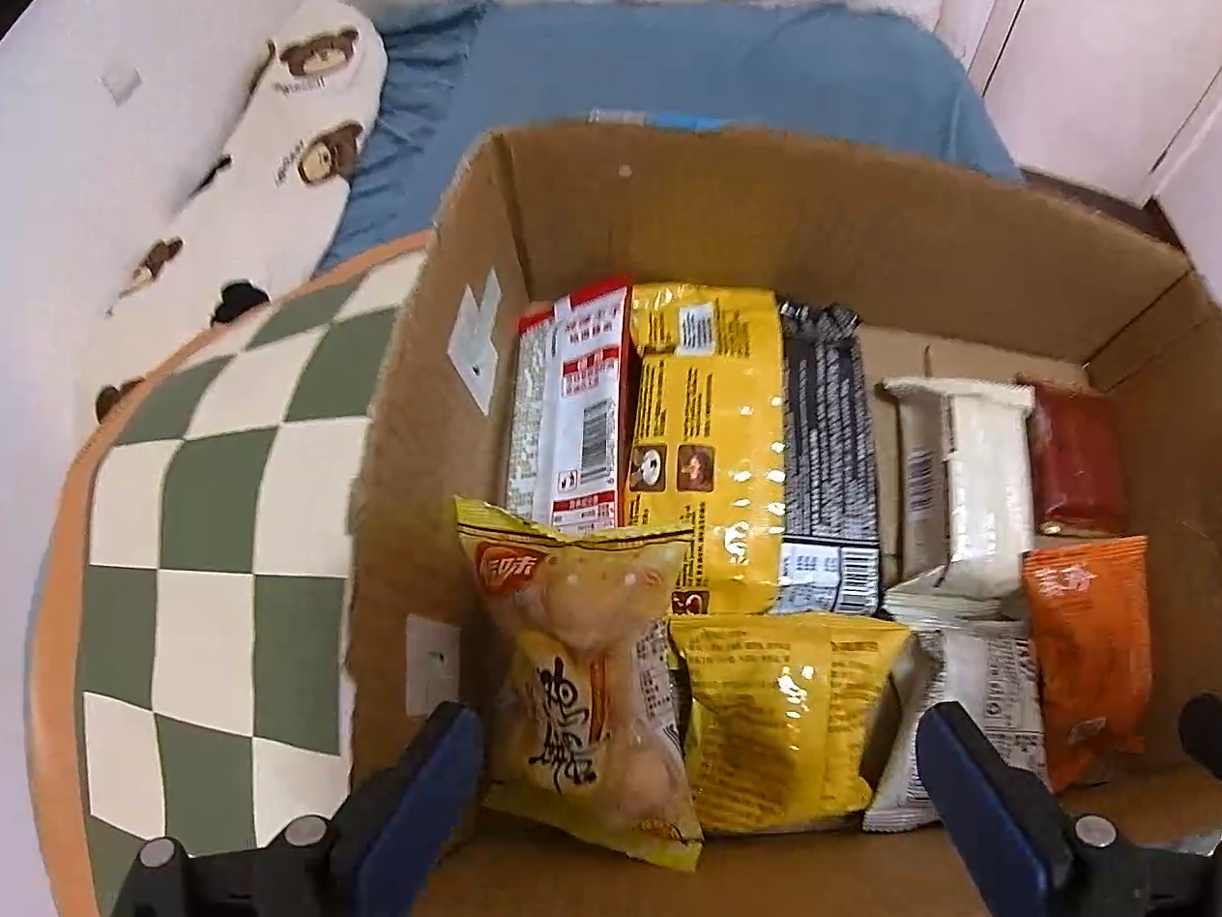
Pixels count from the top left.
Say the depth of the red-white pack at (575, 405). [centimetres] No need to be exact. Number only.
Answer:
23
What is the distance between the camera and the green-and-white checkered table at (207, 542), in centimetres? No need to be exact. Number only.
Answer:
21
Set the gripper width for the yellow pack at (712, 444): how wide is it, in centimetres? No need to be exact. Number only.
Answer:
6
Please compare the yellow egg-biscuit bag and the cardboard box and say which is nearer to the camera.
Answer:
yellow egg-biscuit bag
what is distance between the blue bed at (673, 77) and the cardboard box at (788, 203)
[centimetres] No need to be exact. Number only.
Answer:
98
How do the blue bed and the black pack at (827, 462) compare, which is closer to the camera?
Answer:
black pack
